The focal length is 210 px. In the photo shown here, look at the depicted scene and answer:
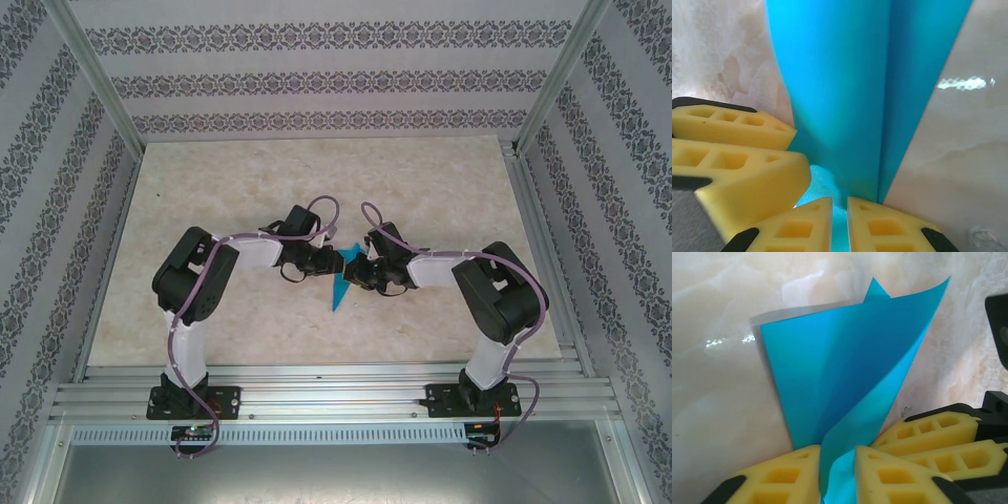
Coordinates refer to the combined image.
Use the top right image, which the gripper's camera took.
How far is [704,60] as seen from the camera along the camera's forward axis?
165mm

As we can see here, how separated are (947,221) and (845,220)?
45 millimetres

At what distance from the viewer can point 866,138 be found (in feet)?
0.260

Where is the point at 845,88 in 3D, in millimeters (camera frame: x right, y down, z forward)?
(2, -15, 79)

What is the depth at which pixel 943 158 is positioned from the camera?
6.3cm

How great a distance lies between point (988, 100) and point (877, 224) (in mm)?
51

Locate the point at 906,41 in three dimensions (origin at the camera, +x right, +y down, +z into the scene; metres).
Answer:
(0.020, -0.026, 0.061)

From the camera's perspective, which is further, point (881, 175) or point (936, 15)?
point (881, 175)

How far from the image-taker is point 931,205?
0.224 ft

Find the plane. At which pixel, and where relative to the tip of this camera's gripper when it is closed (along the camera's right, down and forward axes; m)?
(835, 79), offset (-0.002, -0.055, -0.012)

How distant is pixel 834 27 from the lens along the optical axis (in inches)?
2.97

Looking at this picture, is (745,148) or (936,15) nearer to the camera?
(936,15)

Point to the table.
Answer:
(966, 131)

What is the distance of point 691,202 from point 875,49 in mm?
71

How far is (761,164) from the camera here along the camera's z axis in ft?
0.241

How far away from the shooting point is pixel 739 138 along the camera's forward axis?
9.3 cm

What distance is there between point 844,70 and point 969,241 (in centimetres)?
7.0

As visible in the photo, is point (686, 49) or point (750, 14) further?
point (686, 49)

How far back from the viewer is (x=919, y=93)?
0.063m
